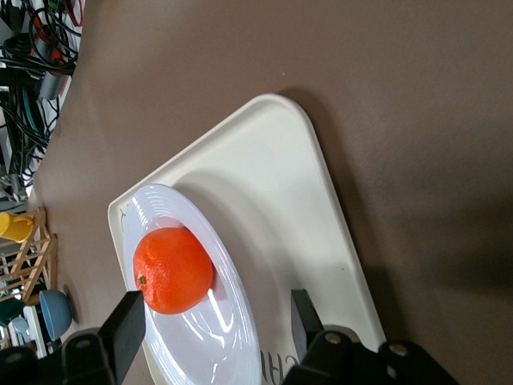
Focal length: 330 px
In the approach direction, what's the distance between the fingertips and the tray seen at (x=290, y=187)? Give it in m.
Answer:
About 0.061 metres.
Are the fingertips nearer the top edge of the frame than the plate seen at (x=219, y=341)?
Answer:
Yes.
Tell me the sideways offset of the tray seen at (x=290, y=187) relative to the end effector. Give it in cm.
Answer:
Right: 4.5 centimetres.
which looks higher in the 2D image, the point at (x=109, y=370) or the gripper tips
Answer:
The gripper tips.
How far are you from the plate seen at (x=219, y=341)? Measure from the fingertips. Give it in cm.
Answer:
About 16.4 centimetres.
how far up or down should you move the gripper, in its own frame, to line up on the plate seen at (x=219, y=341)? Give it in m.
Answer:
Down: 0.103 metres.
